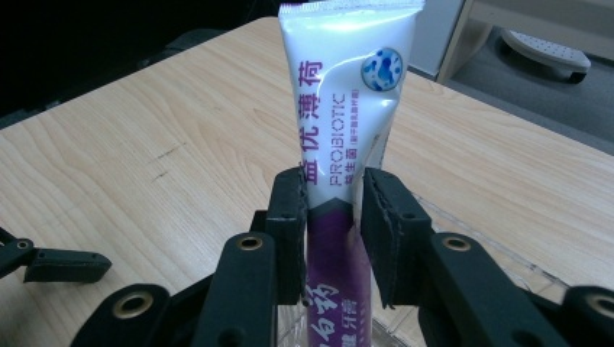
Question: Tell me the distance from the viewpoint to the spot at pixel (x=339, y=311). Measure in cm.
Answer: 9.4 cm

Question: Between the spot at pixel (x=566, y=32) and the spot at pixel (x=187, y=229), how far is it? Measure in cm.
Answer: 129.6 cm

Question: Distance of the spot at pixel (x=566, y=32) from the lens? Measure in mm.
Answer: 1002 mm

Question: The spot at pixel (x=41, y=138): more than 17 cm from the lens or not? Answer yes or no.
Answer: yes

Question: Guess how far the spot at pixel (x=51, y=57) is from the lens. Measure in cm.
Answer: 110.8 cm

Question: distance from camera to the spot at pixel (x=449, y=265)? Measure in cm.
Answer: 6.1 cm

